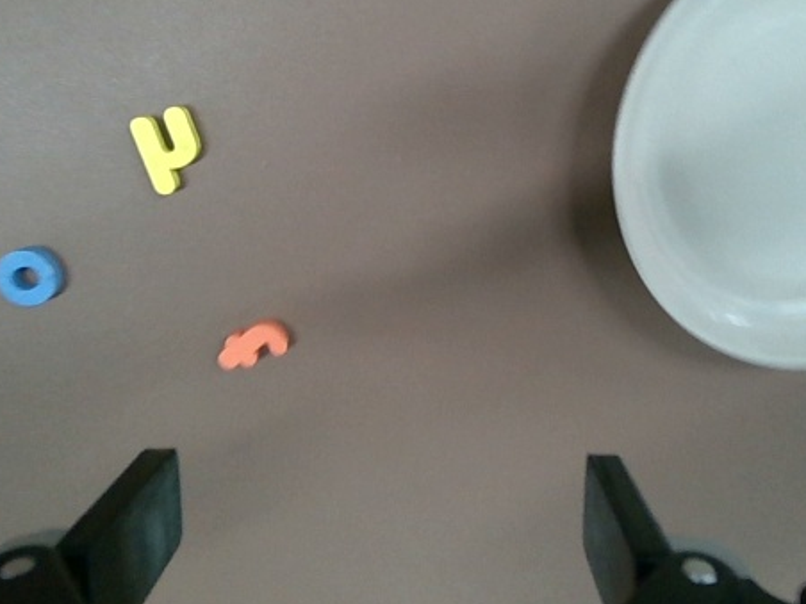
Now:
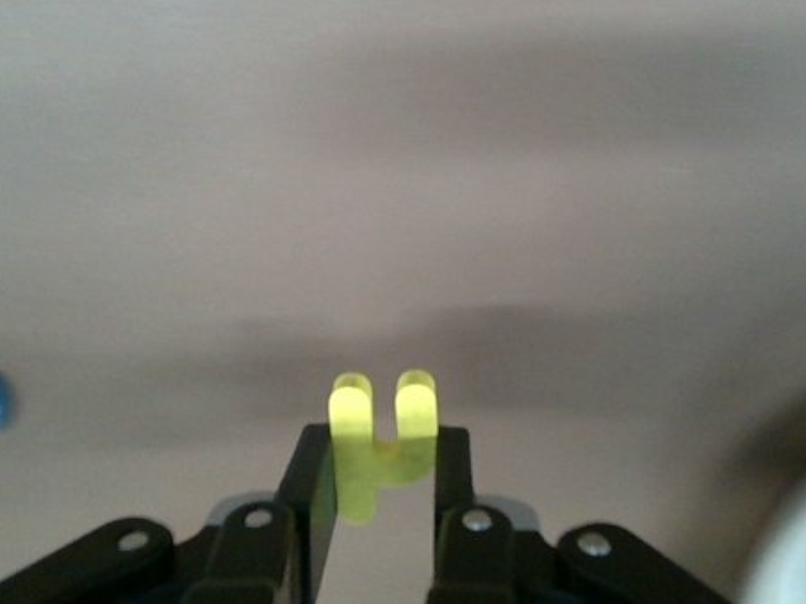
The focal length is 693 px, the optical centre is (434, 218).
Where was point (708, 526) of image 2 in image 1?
[566, 187]
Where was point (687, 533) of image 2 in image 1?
[554, 198]
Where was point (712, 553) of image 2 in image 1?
[578, 207]
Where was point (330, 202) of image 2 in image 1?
[212, 44]
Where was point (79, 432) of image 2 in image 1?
[109, 276]
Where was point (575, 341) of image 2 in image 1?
[411, 82]
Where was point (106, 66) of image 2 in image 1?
[37, 6]
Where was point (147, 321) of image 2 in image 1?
[125, 175]
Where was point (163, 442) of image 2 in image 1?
[168, 262]
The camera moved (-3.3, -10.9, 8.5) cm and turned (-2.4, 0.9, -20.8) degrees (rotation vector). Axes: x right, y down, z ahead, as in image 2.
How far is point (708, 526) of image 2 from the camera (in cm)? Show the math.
Same point in image 1: (566, 187)
Lens distortion: small
Corrected for the turn = (566, 187) rotated by (2.4, -0.9, 20.8) degrees = (563, 206)
Shift in y = 206 − 526 = -320 px
Pixels from centre = 206 − 218 = -12 px
Depth = (focal length × move down − pixels from centre × move ahead) / shift = (693 × (-10.9) − (-12) × 8.5) / (-320) = (-7553.7 − (-102)) / (-320) = -7451.7 / (-320) = 23.3 cm
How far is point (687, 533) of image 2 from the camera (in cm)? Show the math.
Same point in image 1: (554, 198)
Lens distortion: small
Corrected for the turn = (554, 198) rotated by (2.4, -0.9, 20.8) degrees = (548, 212)
Shift in y = 212 − 533 = -321 px
Pixels from centre = 212 − 218 = -6 px
Depth = (focal length × move down − pixels from centre × move ahead) / shift = (693 × (-10.9) − (-6) × 8.5) / (-321) = (-7553.7 − (-51)) / (-321) = -7502.7 / (-321) = 23.4 cm
